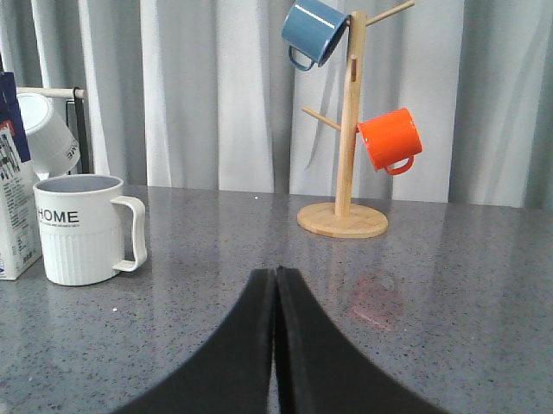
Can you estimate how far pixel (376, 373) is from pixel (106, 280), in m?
Looks like 0.418 metres.
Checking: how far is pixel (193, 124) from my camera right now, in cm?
About 79.4 centimetres.
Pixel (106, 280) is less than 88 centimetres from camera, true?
Yes
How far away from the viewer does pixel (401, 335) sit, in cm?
It's 36.2 centimetres away.
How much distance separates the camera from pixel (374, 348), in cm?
Close to 34.3 centimetres.
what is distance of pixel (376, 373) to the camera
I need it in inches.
2.6 inches.
